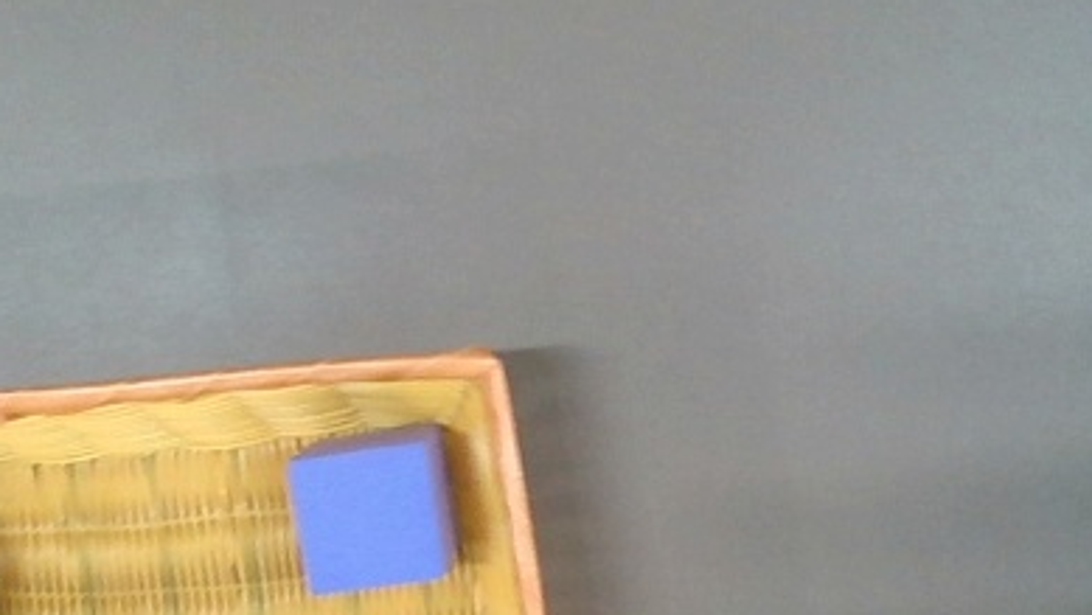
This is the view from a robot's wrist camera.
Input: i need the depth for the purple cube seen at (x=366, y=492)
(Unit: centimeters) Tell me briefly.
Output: In camera coordinates, the purple cube seen at (x=366, y=492) has a depth of 46.3 centimeters.
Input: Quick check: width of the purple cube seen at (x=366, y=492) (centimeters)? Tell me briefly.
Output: The width of the purple cube seen at (x=366, y=492) is 6.5 centimeters.
